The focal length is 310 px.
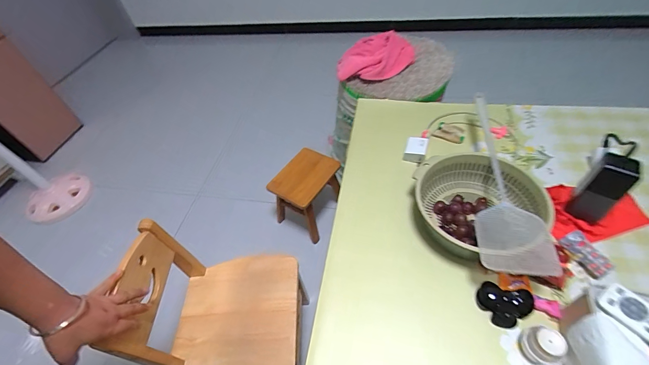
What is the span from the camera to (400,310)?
557 mm

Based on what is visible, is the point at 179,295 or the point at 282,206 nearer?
the point at 179,295

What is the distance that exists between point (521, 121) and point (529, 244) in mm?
445

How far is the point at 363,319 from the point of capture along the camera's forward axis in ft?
1.86

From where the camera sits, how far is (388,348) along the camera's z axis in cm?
52.6

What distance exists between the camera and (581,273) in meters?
0.54

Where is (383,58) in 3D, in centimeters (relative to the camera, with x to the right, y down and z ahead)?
(17.9, -37.3, 92.5)

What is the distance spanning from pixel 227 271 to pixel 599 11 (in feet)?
8.69

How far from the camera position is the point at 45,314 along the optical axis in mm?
409

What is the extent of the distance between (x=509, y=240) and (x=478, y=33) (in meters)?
2.06

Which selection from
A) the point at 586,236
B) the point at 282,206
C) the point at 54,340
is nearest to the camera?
the point at 54,340

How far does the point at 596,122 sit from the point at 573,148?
9.8 centimetres

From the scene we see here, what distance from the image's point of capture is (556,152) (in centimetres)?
72.0

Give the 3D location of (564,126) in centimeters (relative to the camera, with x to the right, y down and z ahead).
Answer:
(59.4, -13.8, 75.9)

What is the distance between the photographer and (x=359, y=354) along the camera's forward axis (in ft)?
1.74

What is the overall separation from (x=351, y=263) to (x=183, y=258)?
41.6 cm

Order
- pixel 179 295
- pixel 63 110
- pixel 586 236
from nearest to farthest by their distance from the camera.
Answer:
pixel 586 236 → pixel 179 295 → pixel 63 110

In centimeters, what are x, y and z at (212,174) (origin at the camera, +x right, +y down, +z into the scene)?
(-80.0, -5.8, 219.6)

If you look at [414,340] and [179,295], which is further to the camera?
[179,295]

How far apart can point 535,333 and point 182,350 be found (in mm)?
706

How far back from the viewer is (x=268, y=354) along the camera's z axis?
68.2 cm

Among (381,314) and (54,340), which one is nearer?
(54,340)

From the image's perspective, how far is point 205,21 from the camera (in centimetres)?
219.8
